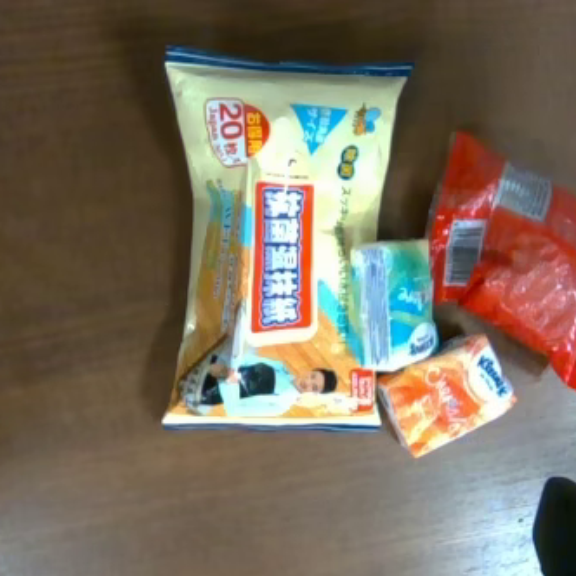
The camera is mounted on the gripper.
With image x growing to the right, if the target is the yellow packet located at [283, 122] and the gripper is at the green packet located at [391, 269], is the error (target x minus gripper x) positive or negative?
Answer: negative
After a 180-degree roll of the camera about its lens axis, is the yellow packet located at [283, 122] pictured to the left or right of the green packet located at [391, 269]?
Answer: right
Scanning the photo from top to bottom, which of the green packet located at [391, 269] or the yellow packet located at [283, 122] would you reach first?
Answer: the yellow packet
